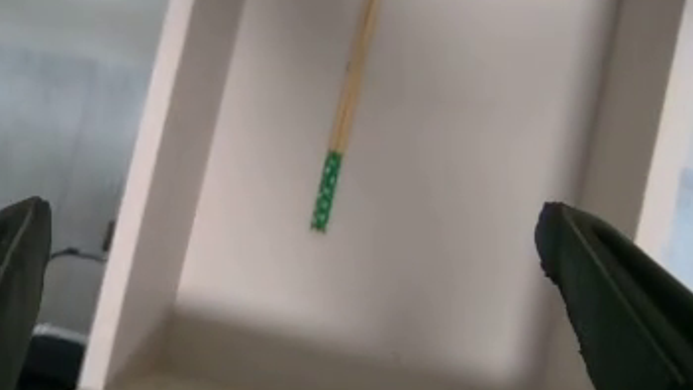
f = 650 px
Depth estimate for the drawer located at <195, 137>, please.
517 millimeters
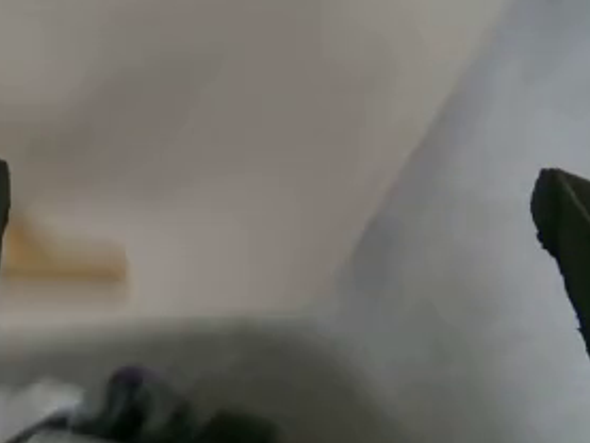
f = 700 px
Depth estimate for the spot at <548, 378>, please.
645 millimeters
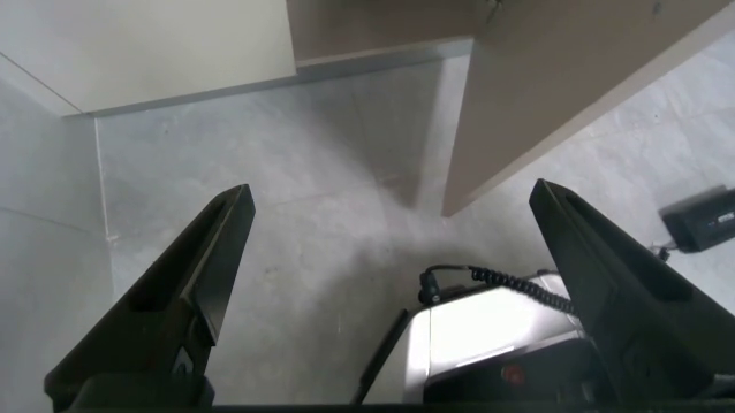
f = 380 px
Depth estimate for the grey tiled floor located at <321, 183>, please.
745 millimeters
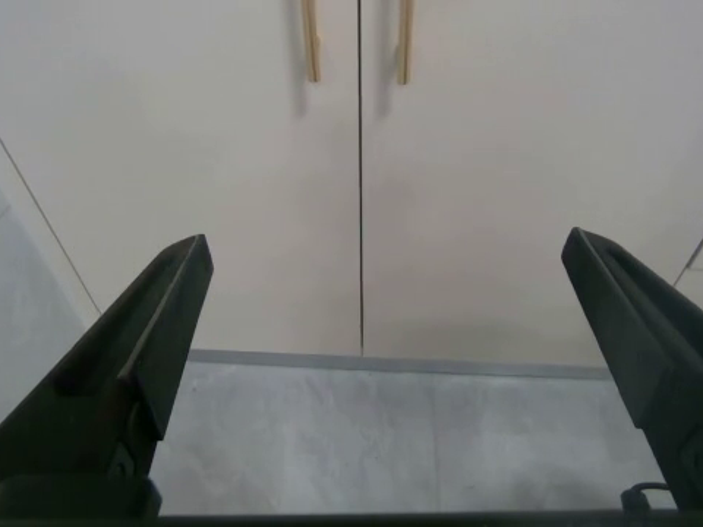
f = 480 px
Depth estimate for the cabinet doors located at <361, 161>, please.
477 millimeters
